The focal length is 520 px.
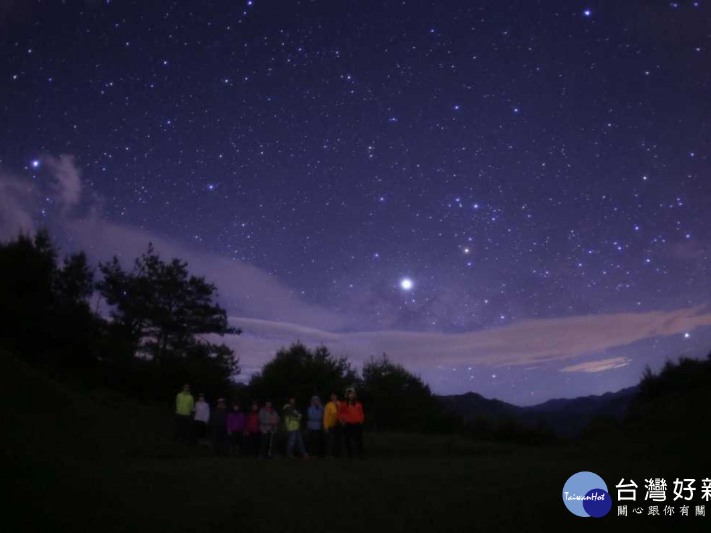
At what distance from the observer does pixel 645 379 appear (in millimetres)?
34247

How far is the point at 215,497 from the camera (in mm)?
7754

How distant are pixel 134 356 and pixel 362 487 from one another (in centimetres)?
3350

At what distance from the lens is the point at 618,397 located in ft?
221

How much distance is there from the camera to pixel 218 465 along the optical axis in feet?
38.9

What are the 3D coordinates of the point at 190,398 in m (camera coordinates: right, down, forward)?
(-5.40, 4.31, 17.05)

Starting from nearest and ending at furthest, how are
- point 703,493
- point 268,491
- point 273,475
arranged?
point 703,493, point 268,491, point 273,475

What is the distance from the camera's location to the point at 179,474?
9808 millimetres

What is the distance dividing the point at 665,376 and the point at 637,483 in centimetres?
2987

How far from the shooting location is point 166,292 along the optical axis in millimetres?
40346

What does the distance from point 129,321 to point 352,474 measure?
3389cm

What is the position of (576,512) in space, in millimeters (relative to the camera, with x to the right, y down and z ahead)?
(2830, 3147, 6595)

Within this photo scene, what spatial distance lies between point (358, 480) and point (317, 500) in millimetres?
1960

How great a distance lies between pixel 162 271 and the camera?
41.1m

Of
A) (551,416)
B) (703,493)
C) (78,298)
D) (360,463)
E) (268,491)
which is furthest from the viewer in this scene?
(551,416)

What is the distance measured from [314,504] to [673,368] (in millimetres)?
33321

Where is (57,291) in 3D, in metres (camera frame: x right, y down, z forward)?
(-22.48, 1.87, 39.56)

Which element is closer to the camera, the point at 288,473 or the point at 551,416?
the point at 288,473

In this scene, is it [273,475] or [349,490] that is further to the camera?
[273,475]

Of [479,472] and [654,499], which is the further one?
[479,472]

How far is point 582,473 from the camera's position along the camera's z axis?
8748 millimetres

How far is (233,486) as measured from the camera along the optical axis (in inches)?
343

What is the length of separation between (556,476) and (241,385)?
36848 millimetres
